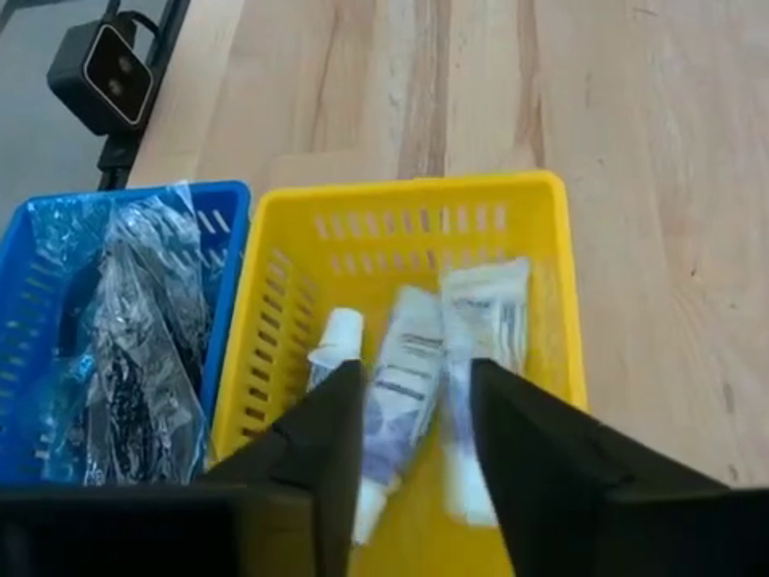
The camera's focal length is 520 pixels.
What is the full left/right, up/down, forward/back move of the jaws toward the blue bin at (x=221, y=202)?
1. left: 6.7 centimetres, up: 1.6 centimetres, forward: 11.1 centimetres
2. right: 6.7 centimetres, up: 1.6 centimetres, forward: 11.1 centimetres
Answer:
1
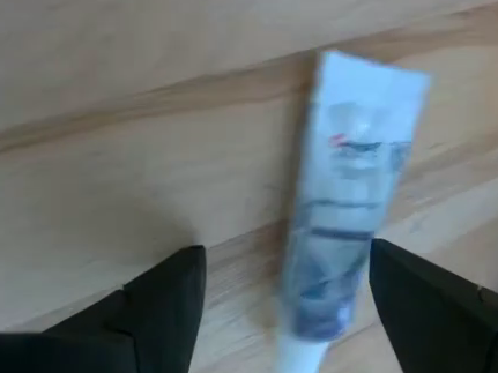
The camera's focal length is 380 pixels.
What is the full left/right, up/down, forward/back move of the jaws toward the small white tube at (x=344, y=207) in centimeters?
Answer:
right: 1.5 centimetres, up: 1.7 centimetres, back: 0.7 centimetres
